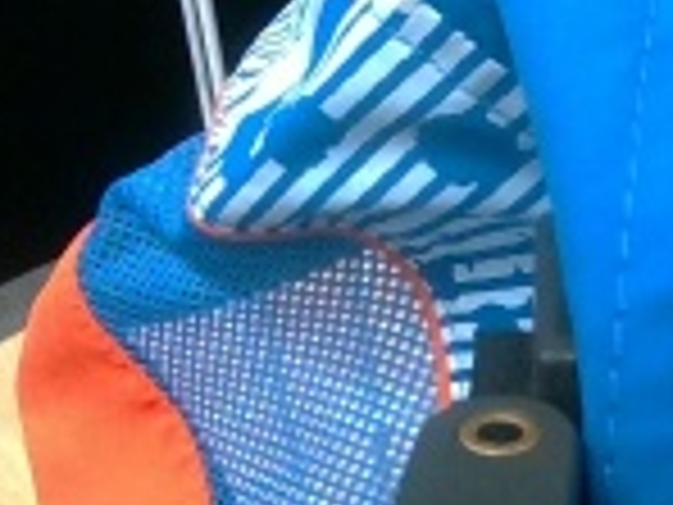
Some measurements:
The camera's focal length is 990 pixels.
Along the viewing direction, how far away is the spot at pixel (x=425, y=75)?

roughly 11.2 centimeters

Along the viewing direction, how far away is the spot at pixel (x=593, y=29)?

roughly 8.5 centimeters

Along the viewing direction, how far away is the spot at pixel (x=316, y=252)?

roughly 13.1 centimeters

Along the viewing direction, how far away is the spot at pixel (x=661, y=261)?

roughly 7.7 centimeters

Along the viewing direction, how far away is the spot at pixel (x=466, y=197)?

roughly 11.6 centimeters

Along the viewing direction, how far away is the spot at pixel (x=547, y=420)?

roughly 7.4 centimeters

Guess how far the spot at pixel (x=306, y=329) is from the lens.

roughly 13.0 centimeters

